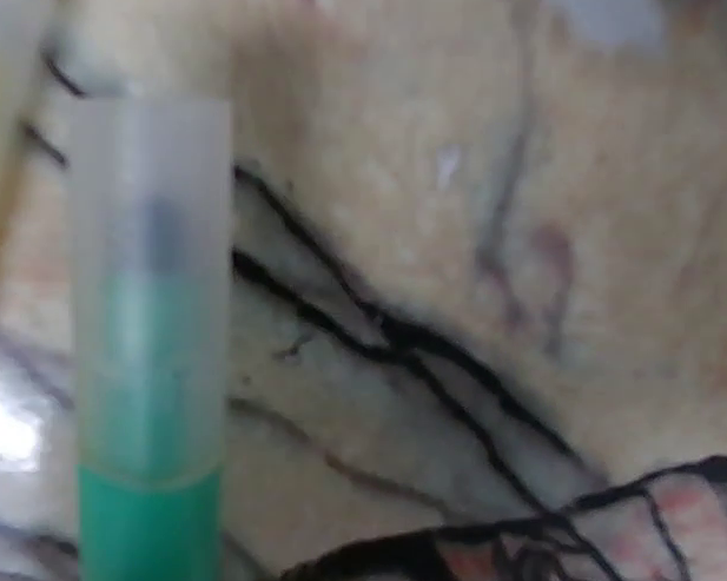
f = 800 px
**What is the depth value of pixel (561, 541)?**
11.3 centimetres

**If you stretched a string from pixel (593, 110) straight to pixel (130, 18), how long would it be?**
6.2 centimetres

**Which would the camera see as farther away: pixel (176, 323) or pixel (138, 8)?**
pixel (138, 8)

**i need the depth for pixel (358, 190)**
9.9 centimetres

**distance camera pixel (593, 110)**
10.2 centimetres

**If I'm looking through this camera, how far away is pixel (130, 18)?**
9.1 centimetres

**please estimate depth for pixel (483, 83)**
9.9 centimetres

